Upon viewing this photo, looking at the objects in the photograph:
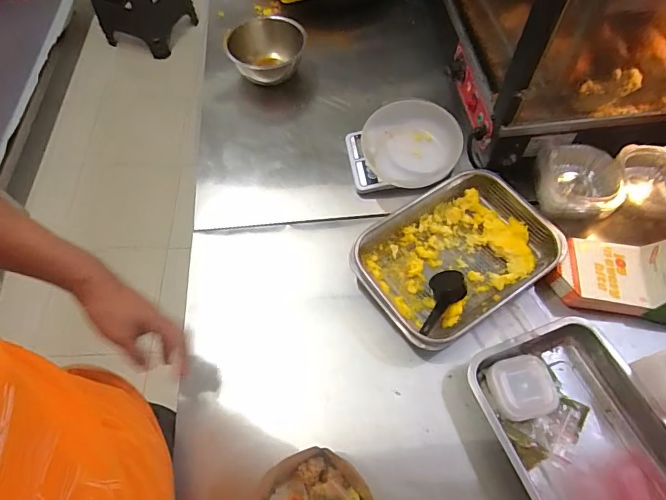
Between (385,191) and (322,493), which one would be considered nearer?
(322,493)

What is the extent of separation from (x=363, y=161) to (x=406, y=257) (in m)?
0.211

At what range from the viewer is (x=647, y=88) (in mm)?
688

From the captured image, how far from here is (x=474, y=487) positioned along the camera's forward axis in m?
0.584

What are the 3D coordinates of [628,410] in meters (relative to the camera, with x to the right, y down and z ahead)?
(0.411, 0.223, 0.605)

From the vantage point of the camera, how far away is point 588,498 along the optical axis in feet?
1.846

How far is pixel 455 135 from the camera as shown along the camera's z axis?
76.3 cm

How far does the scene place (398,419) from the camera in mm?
619

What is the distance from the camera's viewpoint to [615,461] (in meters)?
0.582

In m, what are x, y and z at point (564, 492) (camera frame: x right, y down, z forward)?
(0.303, 0.317, 0.569)

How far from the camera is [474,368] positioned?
61.6 cm

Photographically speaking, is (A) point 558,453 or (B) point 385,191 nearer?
(A) point 558,453

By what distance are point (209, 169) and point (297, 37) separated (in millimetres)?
376

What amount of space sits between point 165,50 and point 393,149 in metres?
1.859

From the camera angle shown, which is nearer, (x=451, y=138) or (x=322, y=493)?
(x=322, y=493)

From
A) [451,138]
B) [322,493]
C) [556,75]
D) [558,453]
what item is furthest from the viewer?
[451,138]

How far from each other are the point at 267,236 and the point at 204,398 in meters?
0.295

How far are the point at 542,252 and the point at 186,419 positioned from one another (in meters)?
0.638

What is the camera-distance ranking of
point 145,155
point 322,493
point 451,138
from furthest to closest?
point 145,155
point 451,138
point 322,493

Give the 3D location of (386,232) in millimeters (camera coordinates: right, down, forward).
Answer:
(91, -30, 736)

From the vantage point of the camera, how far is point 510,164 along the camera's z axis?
2.554 ft

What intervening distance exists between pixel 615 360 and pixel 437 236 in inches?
12.41

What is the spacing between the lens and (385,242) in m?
0.731
